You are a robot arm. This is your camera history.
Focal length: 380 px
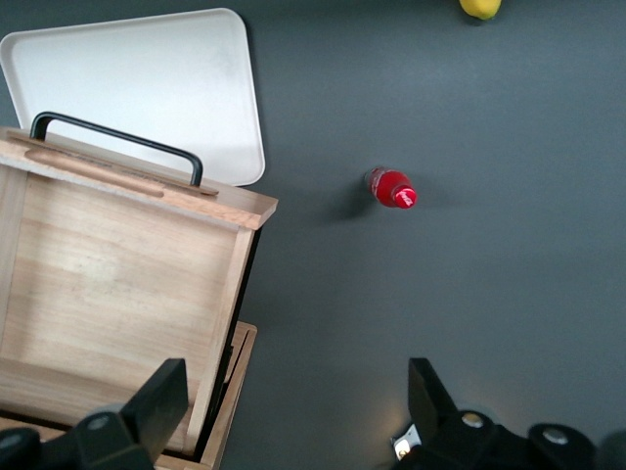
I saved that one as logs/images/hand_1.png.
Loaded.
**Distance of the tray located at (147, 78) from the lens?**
23.2 in

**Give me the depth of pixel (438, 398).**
4.3 in

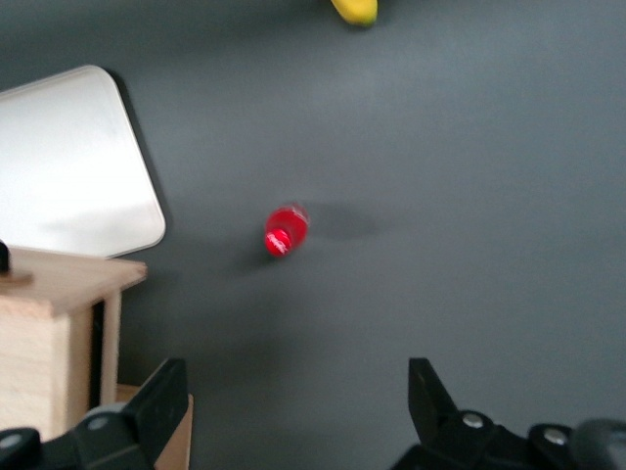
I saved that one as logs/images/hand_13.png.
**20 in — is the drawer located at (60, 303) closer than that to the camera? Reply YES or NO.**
YES

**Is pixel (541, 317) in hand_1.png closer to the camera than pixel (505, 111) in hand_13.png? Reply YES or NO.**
NO

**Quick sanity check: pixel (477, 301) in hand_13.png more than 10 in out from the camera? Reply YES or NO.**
YES

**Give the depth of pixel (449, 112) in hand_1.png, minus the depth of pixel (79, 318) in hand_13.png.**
10.8 in

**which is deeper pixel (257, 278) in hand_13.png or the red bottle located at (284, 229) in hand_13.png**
pixel (257, 278) in hand_13.png

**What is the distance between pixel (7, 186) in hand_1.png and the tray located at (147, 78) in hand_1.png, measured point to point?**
11.0 in

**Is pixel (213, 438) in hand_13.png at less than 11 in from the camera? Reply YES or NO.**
NO

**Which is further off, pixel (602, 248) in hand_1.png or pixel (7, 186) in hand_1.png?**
pixel (602, 248) in hand_1.png

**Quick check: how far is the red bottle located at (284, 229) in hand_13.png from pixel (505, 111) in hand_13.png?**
15.1 in

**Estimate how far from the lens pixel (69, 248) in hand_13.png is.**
23.2 in

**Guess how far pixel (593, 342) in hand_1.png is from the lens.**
28.9 in

